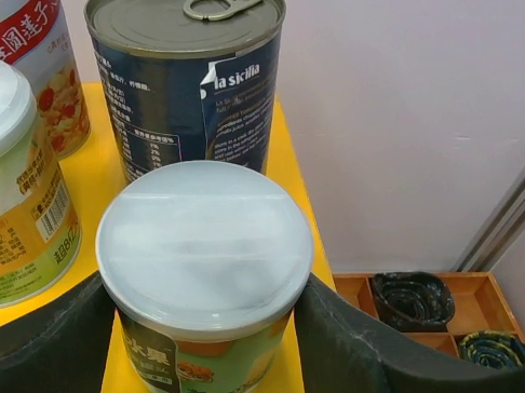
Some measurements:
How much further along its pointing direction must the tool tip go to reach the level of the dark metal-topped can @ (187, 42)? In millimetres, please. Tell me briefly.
57 millimeters.
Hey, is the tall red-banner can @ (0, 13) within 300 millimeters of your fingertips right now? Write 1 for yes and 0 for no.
1
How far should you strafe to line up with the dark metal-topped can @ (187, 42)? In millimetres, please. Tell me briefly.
For the dark metal-topped can @ (187, 42): 6 millimeters left.
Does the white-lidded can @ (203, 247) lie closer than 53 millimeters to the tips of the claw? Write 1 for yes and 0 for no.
1
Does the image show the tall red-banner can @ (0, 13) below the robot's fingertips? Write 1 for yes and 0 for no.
0.
